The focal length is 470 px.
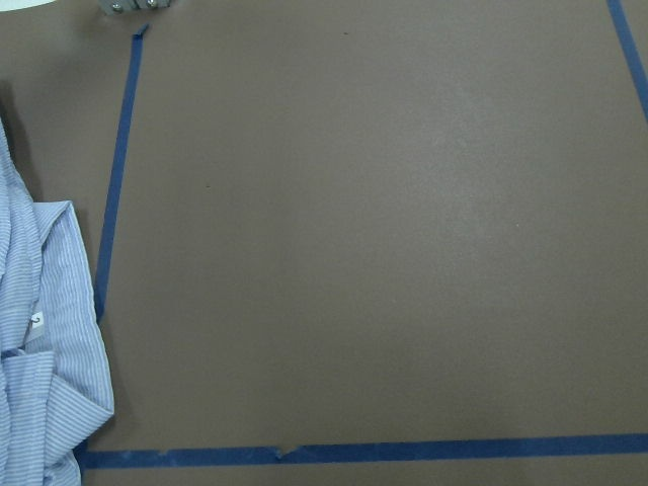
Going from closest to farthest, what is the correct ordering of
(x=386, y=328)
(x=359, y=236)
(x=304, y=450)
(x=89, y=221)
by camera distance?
(x=304, y=450) < (x=386, y=328) < (x=359, y=236) < (x=89, y=221)

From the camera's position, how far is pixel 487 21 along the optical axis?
1.248ft

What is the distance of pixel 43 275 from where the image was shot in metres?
0.335

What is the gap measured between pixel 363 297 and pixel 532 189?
5.42 inches

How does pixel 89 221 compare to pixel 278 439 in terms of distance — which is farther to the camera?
pixel 89 221

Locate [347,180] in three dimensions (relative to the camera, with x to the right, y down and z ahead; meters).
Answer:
(0.016, -0.044, 0.340)

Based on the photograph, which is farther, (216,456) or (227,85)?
(227,85)

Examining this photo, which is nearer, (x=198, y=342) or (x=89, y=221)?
(x=198, y=342)

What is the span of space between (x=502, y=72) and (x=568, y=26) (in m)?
0.069

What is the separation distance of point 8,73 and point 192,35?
173mm

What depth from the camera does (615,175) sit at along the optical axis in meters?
0.318

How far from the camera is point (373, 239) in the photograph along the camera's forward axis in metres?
0.320

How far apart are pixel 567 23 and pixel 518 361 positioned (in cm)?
27.2

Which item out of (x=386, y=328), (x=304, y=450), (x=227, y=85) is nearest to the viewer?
(x=304, y=450)

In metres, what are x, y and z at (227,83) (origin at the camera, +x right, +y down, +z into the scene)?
(-0.081, -0.131, 0.387)

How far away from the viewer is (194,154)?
36.4cm

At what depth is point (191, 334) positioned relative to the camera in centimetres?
30.9

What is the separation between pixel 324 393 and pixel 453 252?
0.404 ft

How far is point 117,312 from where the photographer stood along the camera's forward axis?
32.2 centimetres

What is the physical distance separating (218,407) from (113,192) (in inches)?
7.23

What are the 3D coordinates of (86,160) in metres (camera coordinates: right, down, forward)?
(-0.191, -0.065, 0.374)

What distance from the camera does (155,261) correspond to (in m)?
0.333

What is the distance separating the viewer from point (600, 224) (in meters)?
0.306
